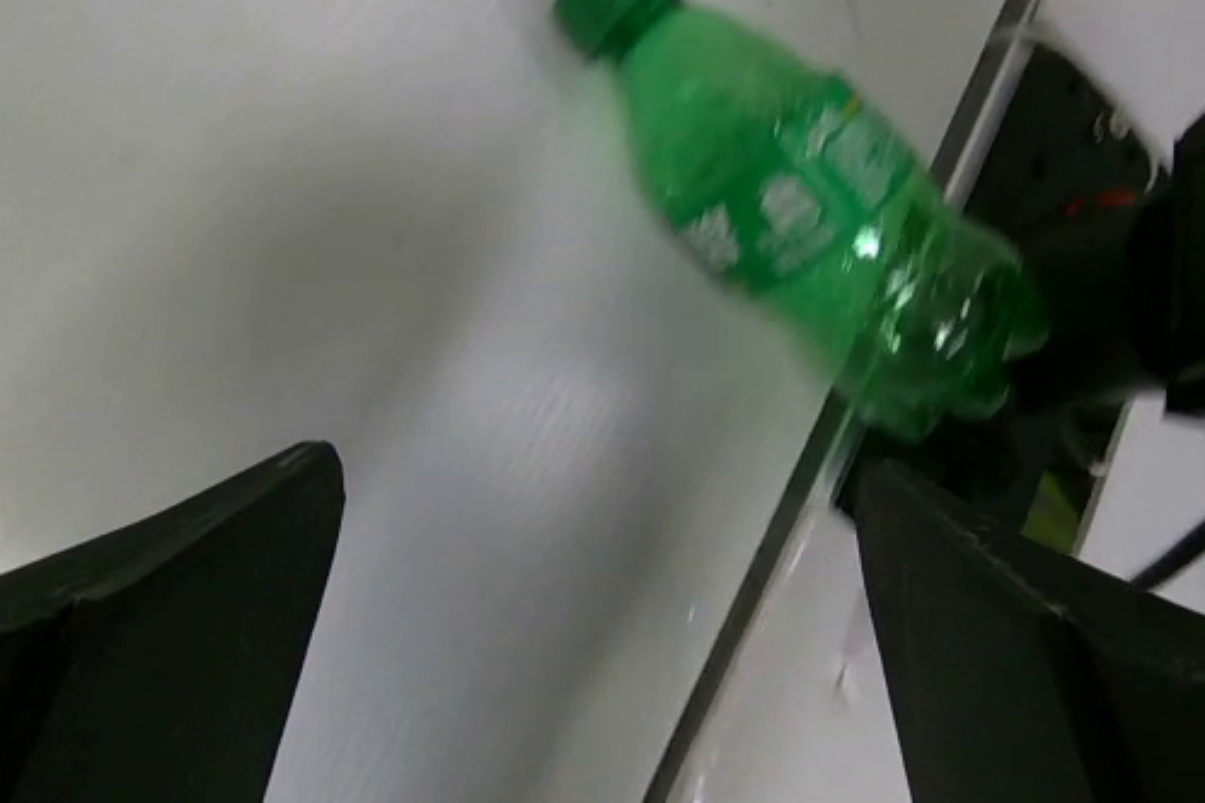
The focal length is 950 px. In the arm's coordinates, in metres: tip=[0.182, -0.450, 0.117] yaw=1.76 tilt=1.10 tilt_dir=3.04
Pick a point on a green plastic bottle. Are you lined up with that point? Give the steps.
Green plastic bottle: pixel (780, 177)
Where the gripper would land if it went straight down: (411, 481)
Offset right in the picture ≈ 0.074 m
Offset up in the picture ≈ 0.075 m
Picture right, in the arm's axes = (cos(yaw), sin(yaw)) = (cos(1.76), sin(1.76)) = (-0.188, 0.982)
Picture up, in the arm's axes = (-sin(yaw), cos(yaw)) = (-0.982, -0.188)
Move = offset right * picture right + offset up * picture up = 0.074 * (-0.188, 0.982) + 0.075 * (-0.982, -0.188) = (-0.088, 0.059) m
New position = tip + move = (0.182, -0.450) + (-0.088, 0.059) = (0.094, -0.391) m
Distance to move = sqrt((-0.088)^2 + 0.059^2) = 0.106 m
Lined up (within 0.02 m)? 0.106 >= 0.02, so no
